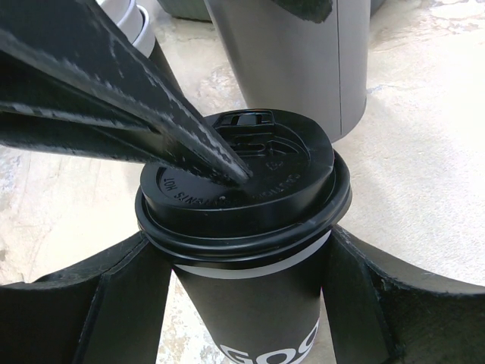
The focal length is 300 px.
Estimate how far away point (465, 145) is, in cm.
21.7
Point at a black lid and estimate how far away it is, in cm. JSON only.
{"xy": [286, 151], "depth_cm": 12.6}
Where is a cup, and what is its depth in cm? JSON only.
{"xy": [241, 246], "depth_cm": 8.9}
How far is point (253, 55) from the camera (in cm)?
17.9
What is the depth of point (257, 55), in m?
0.18
